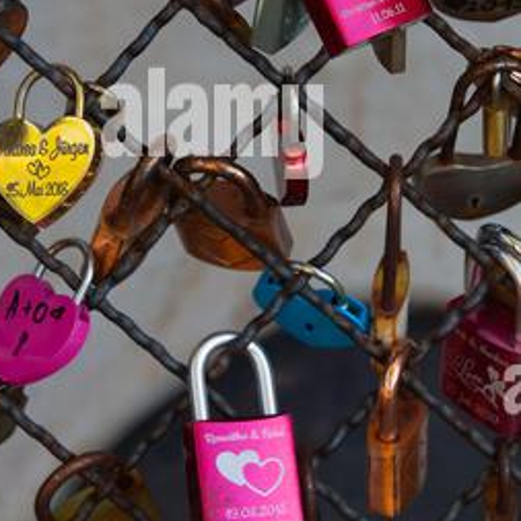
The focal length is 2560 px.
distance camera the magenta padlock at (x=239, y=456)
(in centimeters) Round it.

91

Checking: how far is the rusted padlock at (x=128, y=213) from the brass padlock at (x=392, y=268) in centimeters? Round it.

10

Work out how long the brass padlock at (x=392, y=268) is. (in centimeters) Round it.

8

